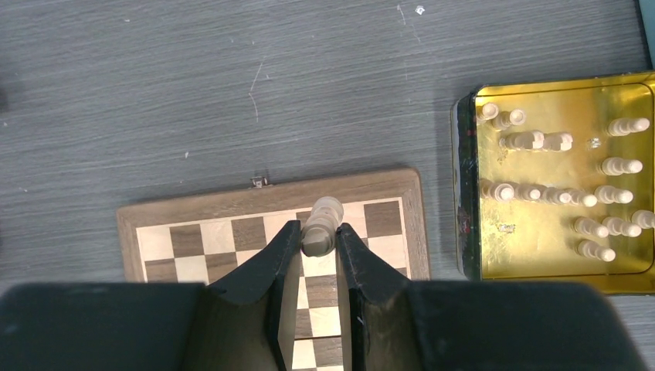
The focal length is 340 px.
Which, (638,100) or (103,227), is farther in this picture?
(103,227)

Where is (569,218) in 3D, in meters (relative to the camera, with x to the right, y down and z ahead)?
(0.225, 0.026, 0.302)

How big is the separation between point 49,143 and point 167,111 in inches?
5.33

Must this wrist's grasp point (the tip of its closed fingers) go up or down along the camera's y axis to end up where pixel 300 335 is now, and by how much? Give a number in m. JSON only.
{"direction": "down", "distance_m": 0.117}

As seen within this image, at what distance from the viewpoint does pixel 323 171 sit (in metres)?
0.323

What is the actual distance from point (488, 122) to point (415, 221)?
113 millimetres

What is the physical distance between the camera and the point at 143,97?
33.4 centimetres

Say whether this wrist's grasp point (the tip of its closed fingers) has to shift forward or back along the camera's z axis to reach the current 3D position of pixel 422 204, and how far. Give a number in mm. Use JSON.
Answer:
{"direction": "forward", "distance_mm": 145}

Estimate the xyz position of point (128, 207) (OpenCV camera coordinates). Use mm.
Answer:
(-186, 17, 317)

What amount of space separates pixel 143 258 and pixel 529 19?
1.378ft

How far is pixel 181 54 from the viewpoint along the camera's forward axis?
327 mm

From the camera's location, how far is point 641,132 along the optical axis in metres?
0.291

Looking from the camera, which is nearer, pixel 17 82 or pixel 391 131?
pixel 391 131

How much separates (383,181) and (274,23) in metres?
0.182

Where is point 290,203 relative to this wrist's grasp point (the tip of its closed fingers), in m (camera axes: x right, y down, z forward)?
(-0.026, -0.005, 0.153)

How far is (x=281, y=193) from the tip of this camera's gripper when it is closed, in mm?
158

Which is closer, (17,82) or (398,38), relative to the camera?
(398,38)

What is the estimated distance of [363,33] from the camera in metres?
0.310

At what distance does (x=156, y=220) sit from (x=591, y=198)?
15.08 inches

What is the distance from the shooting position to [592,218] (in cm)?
30.0

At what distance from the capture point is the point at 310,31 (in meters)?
0.315

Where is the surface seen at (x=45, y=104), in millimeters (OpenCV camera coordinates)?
(-290, -88, 344)

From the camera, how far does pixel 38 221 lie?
354 mm

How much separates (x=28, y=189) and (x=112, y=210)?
9.8cm

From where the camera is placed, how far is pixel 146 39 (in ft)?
1.081
